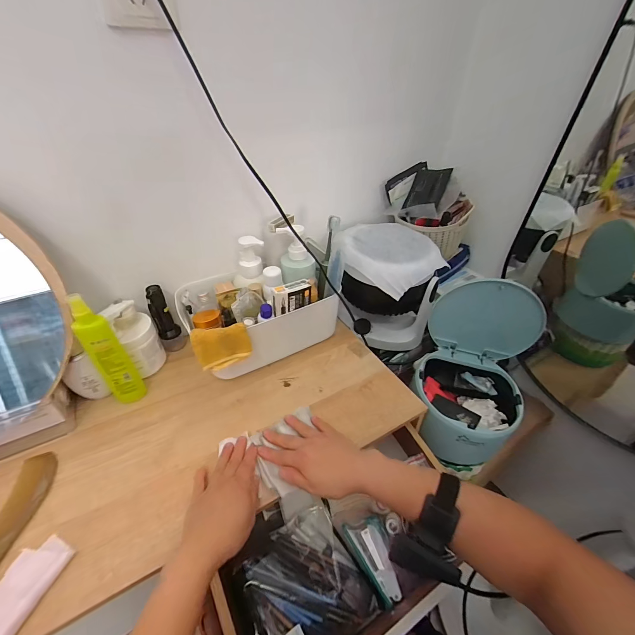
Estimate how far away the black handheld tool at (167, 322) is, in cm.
60.4
